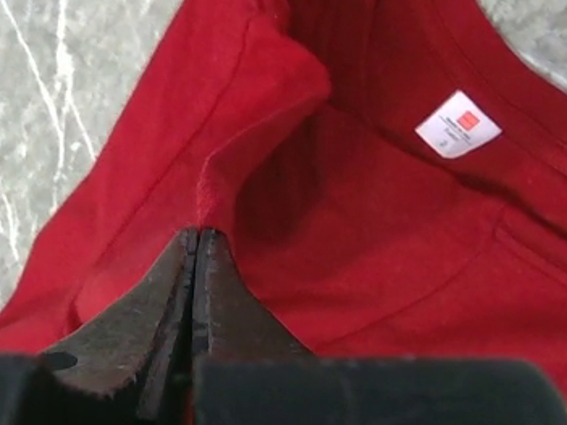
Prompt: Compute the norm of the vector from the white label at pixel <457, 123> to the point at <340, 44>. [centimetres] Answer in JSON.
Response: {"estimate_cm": 6.4}

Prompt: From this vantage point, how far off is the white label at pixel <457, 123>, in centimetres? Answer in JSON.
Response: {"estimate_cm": 28.1}

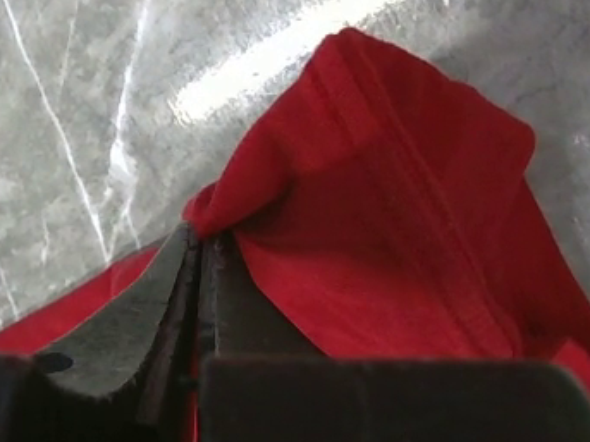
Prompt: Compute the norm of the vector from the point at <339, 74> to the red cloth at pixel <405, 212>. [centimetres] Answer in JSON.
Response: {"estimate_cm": 3.9}

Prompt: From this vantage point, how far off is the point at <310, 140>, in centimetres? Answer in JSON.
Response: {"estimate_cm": 17.1}

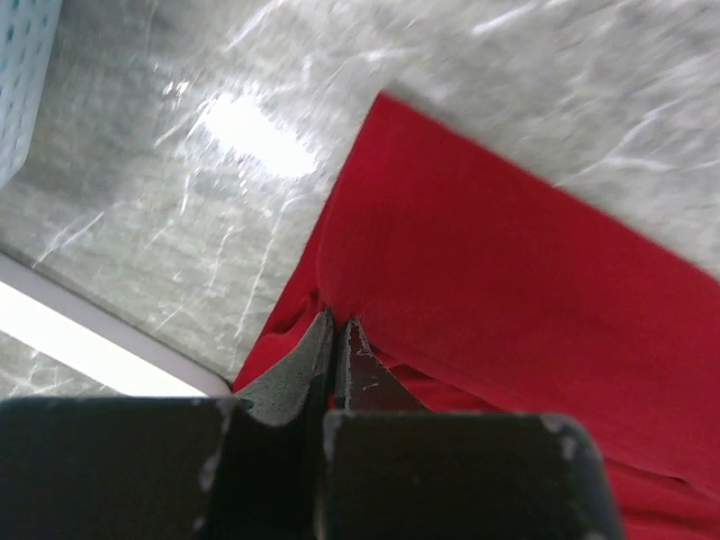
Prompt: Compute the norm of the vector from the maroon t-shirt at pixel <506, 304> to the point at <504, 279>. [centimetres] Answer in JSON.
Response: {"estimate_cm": 1.4}

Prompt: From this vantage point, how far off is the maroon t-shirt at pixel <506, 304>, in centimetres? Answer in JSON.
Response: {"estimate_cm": 22.8}

